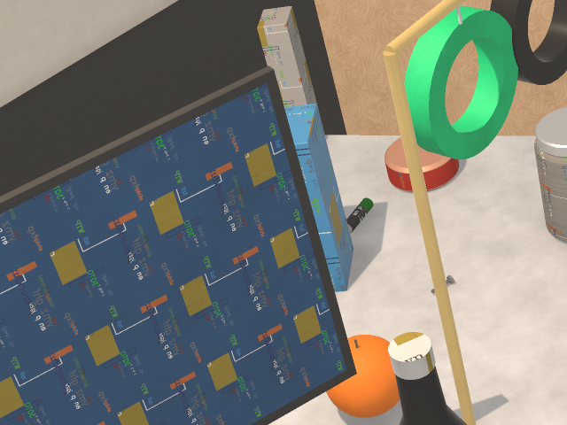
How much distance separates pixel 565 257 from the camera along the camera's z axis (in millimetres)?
1444

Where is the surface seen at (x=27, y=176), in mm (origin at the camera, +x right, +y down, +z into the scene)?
(-696, -97, 3708)

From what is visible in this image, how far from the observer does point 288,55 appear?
5.351 feet

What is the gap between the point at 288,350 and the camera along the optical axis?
3.890 ft

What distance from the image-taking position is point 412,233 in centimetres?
153.8

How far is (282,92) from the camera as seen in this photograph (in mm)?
1665

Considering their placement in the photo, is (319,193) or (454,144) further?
(319,193)

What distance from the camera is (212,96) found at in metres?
1.04

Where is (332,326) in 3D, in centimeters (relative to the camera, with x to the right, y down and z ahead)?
(4.3, 10.0, 119.9)

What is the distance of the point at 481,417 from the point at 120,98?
278.3 cm

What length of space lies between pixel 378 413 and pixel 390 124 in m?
0.84

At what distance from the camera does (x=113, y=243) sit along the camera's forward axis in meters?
1.05

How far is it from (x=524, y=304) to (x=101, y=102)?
2695 mm

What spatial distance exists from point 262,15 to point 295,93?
103 millimetres

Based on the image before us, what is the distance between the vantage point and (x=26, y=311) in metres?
1.04

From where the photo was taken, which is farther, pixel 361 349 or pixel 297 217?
pixel 361 349

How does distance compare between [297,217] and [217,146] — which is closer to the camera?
[217,146]
